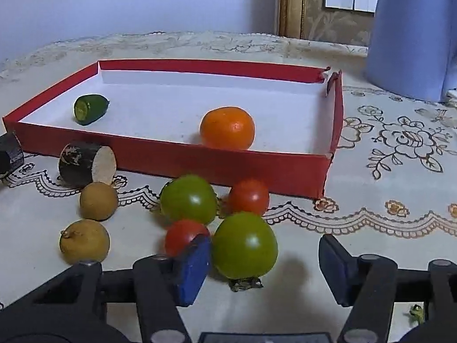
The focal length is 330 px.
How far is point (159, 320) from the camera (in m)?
0.06
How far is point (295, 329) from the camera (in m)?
0.14
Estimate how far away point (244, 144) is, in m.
0.26
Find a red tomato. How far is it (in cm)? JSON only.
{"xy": [184, 230], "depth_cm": 17.0}
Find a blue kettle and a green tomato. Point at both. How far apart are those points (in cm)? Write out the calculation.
Blue kettle: at (418, 46), depth ≈ 37.8 cm
Green tomato: at (245, 247), depth ≈ 15.5 cm
Difference in the image plane ≈ 28.5 cm
Depth difference = 37.8 - 15.5 = 22.3 cm
Straight-line distance = √(difference in the image plane² + depth difference²) = √(28.5² + 22.3²) = 36.2 cm
